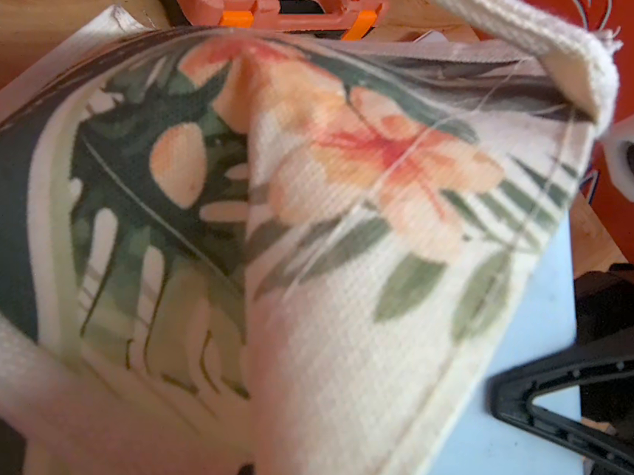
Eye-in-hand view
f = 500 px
From this vantage point, how far off is the point at <436, 104>, in metres? -> ~0.119m
Is the pale blue-white pencil case at pixel <498, 470> out past 0.4m from the camera? -> nope
From this vantage point, how far off is the point at <525, 90>, in metres? -> ~0.133m
